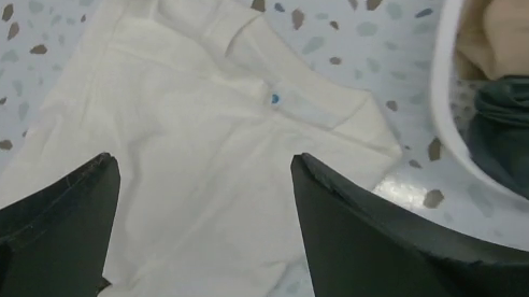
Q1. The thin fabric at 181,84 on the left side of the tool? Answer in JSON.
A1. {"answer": true}

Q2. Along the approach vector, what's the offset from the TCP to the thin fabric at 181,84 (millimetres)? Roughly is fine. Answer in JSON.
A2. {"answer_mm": 209}

